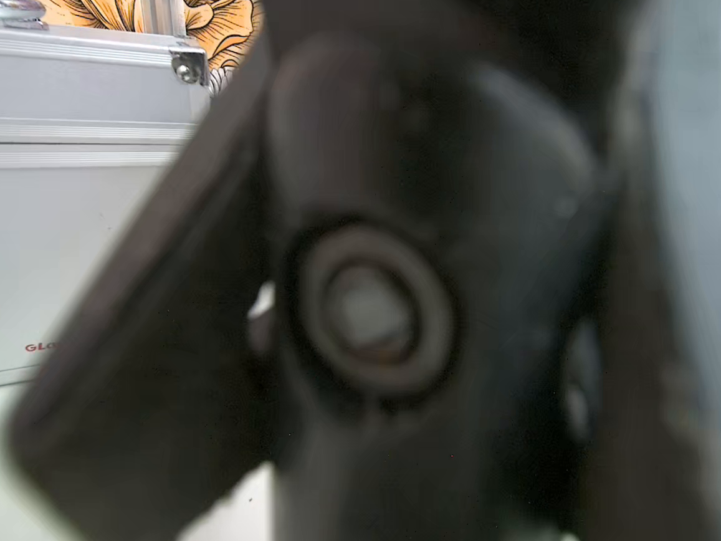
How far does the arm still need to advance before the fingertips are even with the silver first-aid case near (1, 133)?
4.8 in.
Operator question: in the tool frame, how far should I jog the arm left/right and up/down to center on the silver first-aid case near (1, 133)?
Left: 6.9 in / up: 1.9 in.
